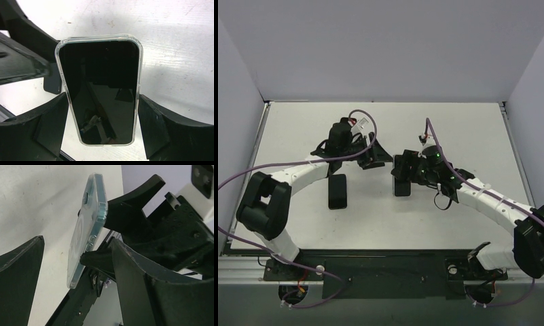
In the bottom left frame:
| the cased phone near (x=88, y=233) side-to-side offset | 1.0cm right |
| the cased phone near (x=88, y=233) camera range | 17.4cm |
